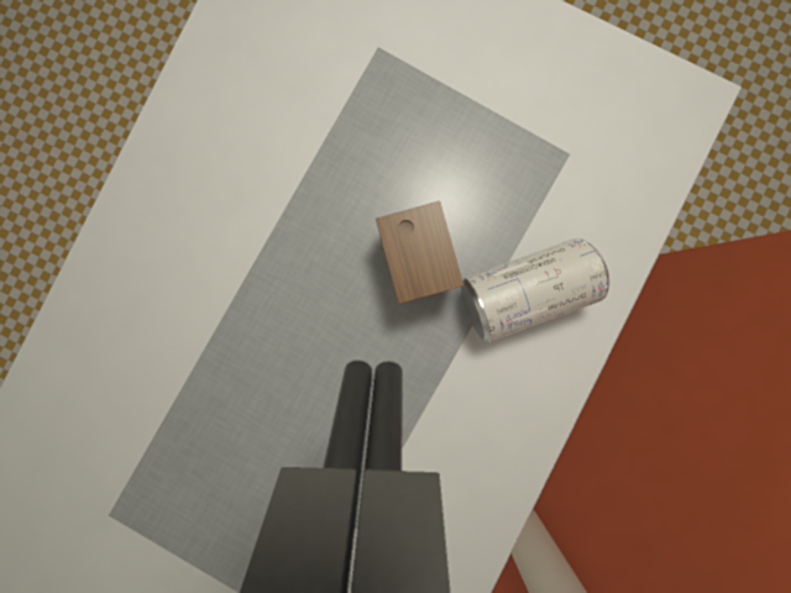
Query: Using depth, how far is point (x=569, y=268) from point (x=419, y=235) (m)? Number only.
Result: 0.14
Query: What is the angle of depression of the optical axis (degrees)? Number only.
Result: 89
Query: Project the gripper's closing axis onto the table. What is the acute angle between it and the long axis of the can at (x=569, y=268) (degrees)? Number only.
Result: 22
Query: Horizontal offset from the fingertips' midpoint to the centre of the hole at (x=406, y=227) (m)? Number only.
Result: 0.10
